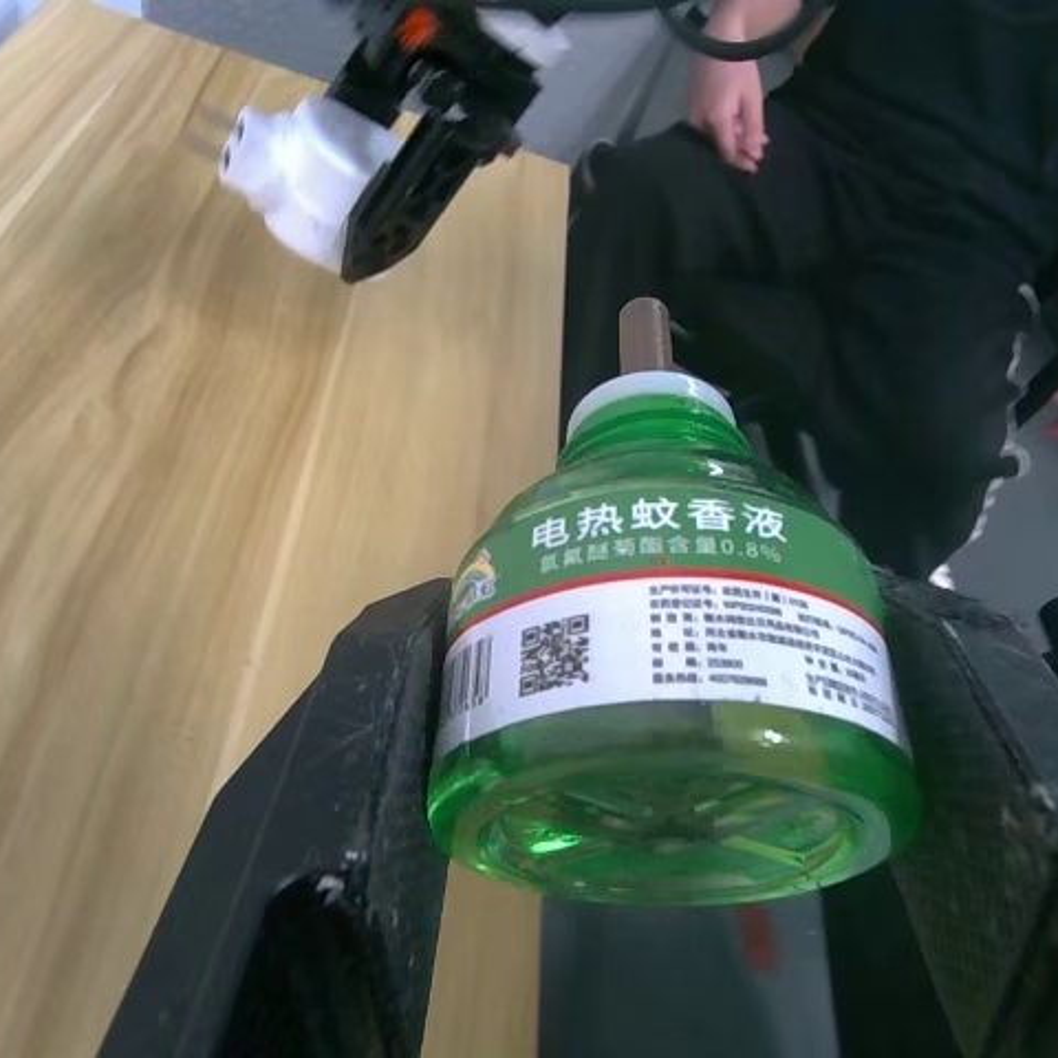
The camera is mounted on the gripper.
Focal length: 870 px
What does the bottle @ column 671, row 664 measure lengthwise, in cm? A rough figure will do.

~6 centimeters

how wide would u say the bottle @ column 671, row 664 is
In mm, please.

~38 millimeters

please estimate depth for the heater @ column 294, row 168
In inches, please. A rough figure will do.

~12 inches

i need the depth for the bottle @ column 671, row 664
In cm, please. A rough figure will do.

~6 centimeters

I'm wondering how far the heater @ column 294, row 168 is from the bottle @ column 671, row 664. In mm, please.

~288 millimeters

